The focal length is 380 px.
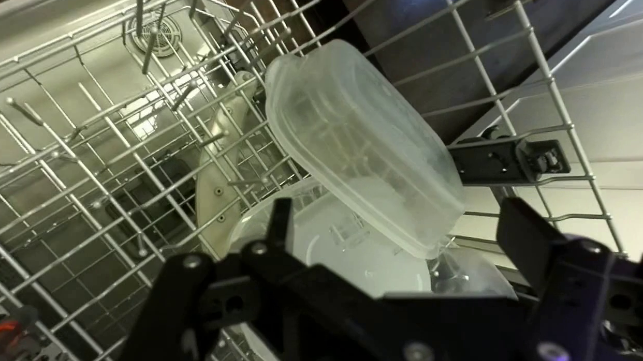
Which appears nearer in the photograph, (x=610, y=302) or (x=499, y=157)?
(x=610, y=302)

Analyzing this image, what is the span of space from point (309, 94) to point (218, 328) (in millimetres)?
198

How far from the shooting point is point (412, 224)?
307 mm

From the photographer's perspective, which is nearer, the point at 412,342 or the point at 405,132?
the point at 412,342

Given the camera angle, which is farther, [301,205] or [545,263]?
[301,205]

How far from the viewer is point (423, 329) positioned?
7.5 cm

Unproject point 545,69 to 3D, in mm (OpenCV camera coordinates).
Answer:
(166, -83, 280)

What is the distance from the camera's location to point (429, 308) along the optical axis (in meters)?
0.092

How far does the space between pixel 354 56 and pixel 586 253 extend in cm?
24.7

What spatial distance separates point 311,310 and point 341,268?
20.7 cm

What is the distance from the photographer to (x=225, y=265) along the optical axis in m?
0.117

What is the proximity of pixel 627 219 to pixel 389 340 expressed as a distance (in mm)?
564

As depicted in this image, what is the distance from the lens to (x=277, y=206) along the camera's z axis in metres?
0.149

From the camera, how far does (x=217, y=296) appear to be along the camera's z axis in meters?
0.110

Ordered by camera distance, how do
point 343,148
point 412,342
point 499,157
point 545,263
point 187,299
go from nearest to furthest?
1. point 412,342
2. point 187,299
3. point 545,263
4. point 343,148
5. point 499,157

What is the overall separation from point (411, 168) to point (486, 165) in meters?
0.120

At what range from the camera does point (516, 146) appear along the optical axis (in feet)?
1.067

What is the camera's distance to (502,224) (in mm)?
157

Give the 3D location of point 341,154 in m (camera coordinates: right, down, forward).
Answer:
(0.014, -0.019, 0.275)

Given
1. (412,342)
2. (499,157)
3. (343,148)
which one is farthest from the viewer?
(499,157)

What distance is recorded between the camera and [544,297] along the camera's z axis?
0.287ft

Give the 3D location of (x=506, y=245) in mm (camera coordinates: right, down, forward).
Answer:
(75, 27, 154)

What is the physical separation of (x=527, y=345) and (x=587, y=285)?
31mm
